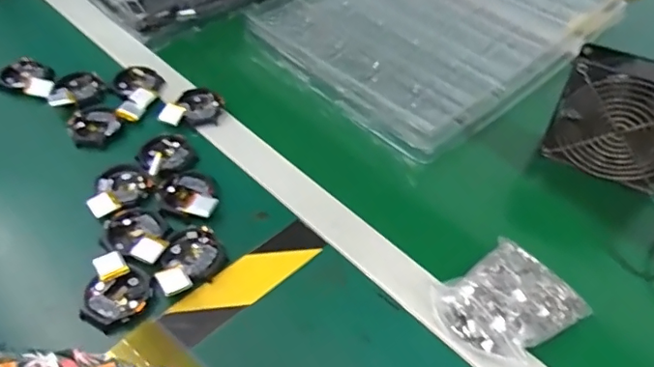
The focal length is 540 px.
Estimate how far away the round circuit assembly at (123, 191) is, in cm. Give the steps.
Edge pixels: (86, 205), (152, 180)
Physical size ≈ 6.3 cm
Size in the image = √((152 − 86)² + (205 − 180)²) = 71 px
Depth = focal length × physical size ÷ size in the image = 540 × 6.3 ÷ 71 = 47.9 cm
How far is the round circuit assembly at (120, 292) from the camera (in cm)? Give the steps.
Edge pixels: (137, 265), (98, 329)
Physical size ≈ 5.7 cm
Size in the image = √((137 − 98)² + (329 − 265)²) = 75 px
Depth = focal length × physical size ÷ size in the image = 540 × 5.7 ÷ 75 = 41.0 cm
